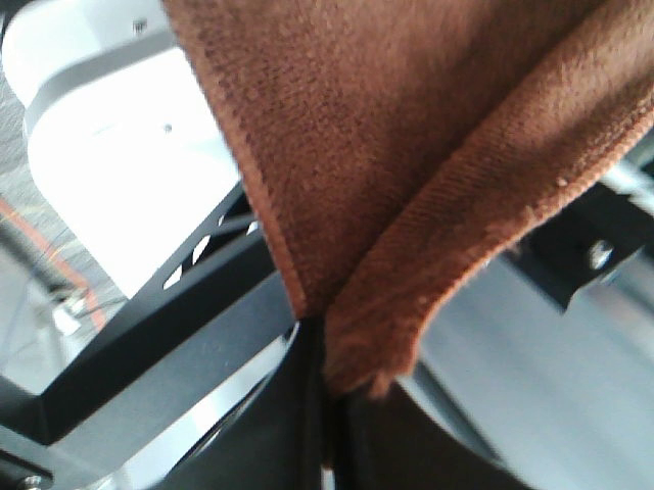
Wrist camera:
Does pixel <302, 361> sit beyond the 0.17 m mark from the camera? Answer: nope
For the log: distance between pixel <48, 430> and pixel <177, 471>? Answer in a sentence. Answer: The Euclidean distance from pixel <48, 430> to pixel <177, 471> measures 0.219 m.
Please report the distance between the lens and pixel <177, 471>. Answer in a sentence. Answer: From the viewpoint of this photo, pixel <177, 471> is 0.062 m away.
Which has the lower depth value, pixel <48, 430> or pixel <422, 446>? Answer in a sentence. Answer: Between pixel <48, 430> and pixel <422, 446>, the one more in the foreground is pixel <422, 446>.
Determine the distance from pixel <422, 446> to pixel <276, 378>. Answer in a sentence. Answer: The actual distance between pixel <422, 446> and pixel <276, 378> is close to 0.030 m.
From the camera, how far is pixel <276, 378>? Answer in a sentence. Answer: In camera coordinates, pixel <276, 378> has a depth of 0.089 m.
